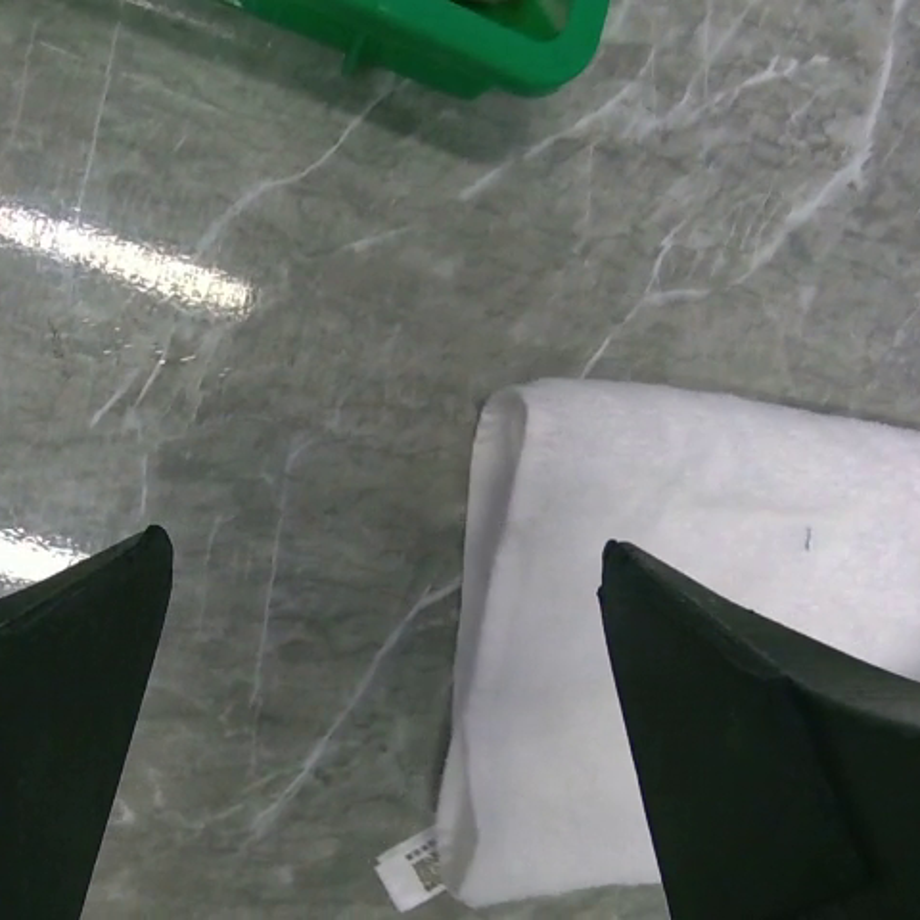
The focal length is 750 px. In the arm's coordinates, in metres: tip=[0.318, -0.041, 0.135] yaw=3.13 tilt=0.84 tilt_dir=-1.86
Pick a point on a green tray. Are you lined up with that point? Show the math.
Green tray: at (516, 46)
Spot straight below the gripper: (298, 488)
Gap right in the image ≈ 0.050 m
Gap up in the image ≈ 0.129 m
Image right, in the arm's axes = (cos(yaw), sin(yaw)) = (cos(3.13), sin(3.13)) = (-1.000, 0.012)
Image up, in the arm's axes = (-sin(yaw), cos(yaw)) = (-0.012, -1.000)
Move = gap right × image right + gap up × image up = 0.050 × (-1.000, 0.012) + 0.129 × (-0.012, -1.000) = (-0.052, -0.128) m
Target = tip + move = (0.318, -0.041) + (-0.052, -0.128) = (0.266, -0.169) m
Distance to move = √((-0.052)² + (-0.128)²) = 0.138 m
Lined up (within 0.02 m)? 0.138 ≥ 0.02, so no
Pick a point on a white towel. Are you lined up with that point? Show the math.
White towel: at (878, 537)
Spot straight below the gripper: (298, 488)
Gap right in the image ≈ 0.235 m
Gap up in the image ≈ -0.022 m
Image right, in the arm's axes = (cos(yaw), sin(yaw)) = (cos(3.13), sin(3.13)) = (-1.000, 0.012)
Image up, in the arm's axes = (-sin(yaw), cos(yaw)) = (-0.012, -1.000)
Move = gap right × image right + gap up × image up = 0.235 × (-1.000, 0.012) + (-0.022) × (-0.012, -1.000) = (-0.235, 0.025) m
Target = tip + move = (0.318, -0.041) + (-0.235, 0.025) = (0.083, -0.016) m
Distance to move = √((-0.235)² + 0.025²) = 0.236 m
Lined up (within 0.02 m)? 0.236 ≥ 0.02, so no
